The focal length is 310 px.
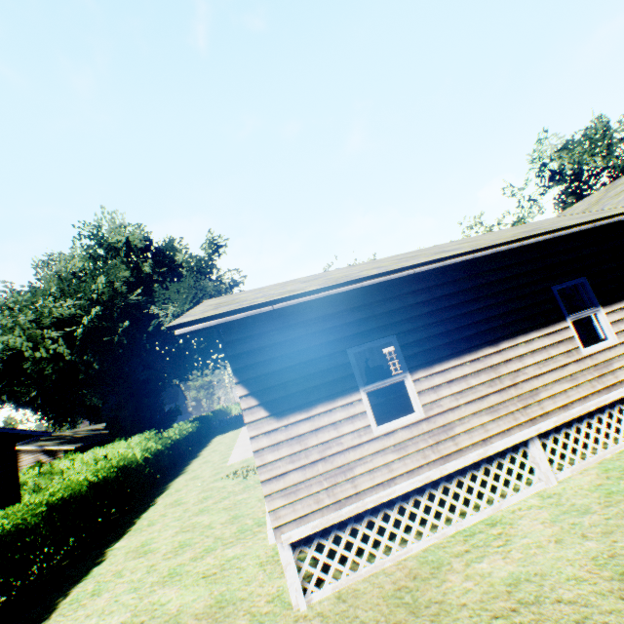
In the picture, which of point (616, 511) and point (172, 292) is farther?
point (172, 292)

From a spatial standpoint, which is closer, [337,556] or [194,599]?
[337,556]

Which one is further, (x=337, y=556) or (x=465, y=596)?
(x=337, y=556)

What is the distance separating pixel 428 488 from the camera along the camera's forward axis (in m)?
5.56

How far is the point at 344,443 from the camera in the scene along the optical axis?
214 inches

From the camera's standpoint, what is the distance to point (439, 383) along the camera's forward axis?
19.7ft

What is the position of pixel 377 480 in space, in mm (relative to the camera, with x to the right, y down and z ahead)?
(1134, 2897, 5375)

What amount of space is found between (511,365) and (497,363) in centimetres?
31

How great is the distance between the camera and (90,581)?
8086 mm

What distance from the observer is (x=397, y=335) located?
20.0 feet

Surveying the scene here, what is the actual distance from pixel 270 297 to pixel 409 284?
120 inches

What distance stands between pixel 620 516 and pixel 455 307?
3.95 m

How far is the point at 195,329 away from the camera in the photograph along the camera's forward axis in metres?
4.29

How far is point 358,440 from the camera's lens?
548cm

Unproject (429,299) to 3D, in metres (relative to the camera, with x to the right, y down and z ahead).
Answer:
(2.41, -0.25, 6.41)

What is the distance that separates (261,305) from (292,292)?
0.84 meters

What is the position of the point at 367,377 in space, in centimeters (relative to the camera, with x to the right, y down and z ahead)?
(283, 338, 1602)

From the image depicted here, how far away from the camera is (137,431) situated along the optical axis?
3503 centimetres

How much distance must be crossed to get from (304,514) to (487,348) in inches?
183

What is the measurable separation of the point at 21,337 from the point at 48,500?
2489 centimetres

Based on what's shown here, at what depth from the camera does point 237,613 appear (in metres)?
5.12

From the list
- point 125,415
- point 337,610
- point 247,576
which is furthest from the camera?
point 125,415

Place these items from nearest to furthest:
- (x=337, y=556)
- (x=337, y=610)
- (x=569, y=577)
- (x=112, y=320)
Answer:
(x=569, y=577) < (x=337, y=610) < (x=337, y=556) < (x=112, y=320)
